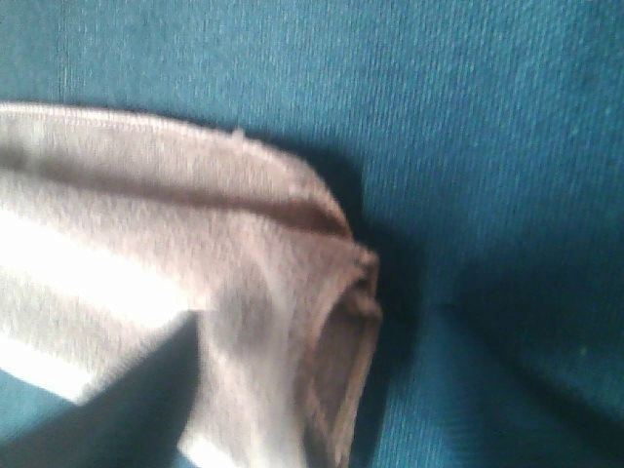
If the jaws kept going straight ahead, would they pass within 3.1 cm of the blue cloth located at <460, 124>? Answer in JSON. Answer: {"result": false}
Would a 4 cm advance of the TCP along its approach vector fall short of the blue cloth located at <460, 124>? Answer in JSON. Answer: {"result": false}
